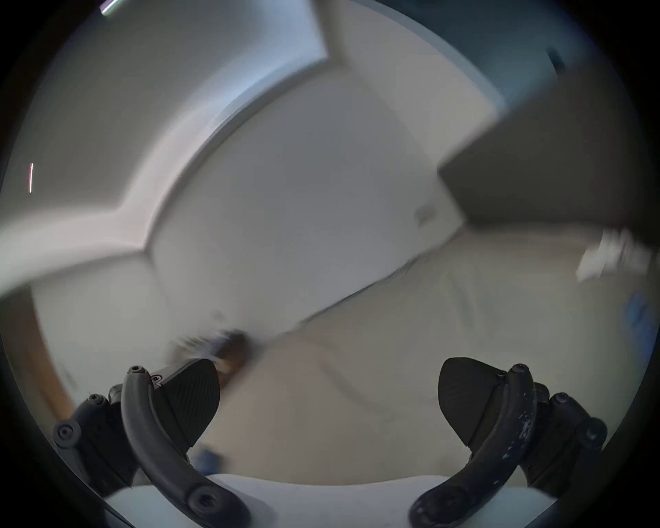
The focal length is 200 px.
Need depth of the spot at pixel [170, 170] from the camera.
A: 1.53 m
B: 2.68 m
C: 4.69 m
A
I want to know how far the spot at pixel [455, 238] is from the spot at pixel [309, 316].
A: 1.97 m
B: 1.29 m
B
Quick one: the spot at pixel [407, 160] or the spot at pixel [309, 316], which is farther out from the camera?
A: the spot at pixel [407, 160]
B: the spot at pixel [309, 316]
B
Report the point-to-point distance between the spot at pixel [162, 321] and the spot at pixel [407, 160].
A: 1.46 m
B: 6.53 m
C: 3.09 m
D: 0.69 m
C
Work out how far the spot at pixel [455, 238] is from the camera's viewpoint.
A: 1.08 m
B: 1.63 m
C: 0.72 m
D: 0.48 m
A
